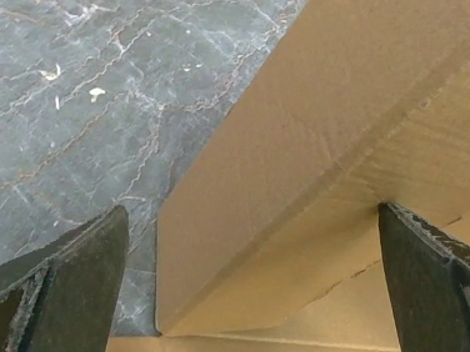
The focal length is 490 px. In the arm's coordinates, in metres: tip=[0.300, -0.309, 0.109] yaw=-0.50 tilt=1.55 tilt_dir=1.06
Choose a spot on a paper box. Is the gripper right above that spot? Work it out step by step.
Paper box: pixel (431, 80)
Going straight down, the gripper lands at: (233, 237)
Error right in the picture ≈ 0.007 m
Error up in the picture ≈ -0.001 m
Picture right, in the arm's axes = (cos(yaw), sin(yaw)) = (cos(-0.50), sin(-0.50)) = (0.878, -0.479)
Picture up, in the arm's axes = (-sin(yaw), cos(yaw)) = (0.479, 0.878)
Move = error right × picture right + error up × picture up = 0.007 × (0.878, -0.479) + (-0.001) × (0.479, 0.878) = (0.006, -0.004) m
New position = tip + move = (0.300, -0.309) + (0.006, -0.004) = (0.306, -0.313) m
Distance to move = √(0.006² + (-0.004)²) = 0.007 m
Lined up (within 0.02 m)? 0.007 < 0.02, so yes
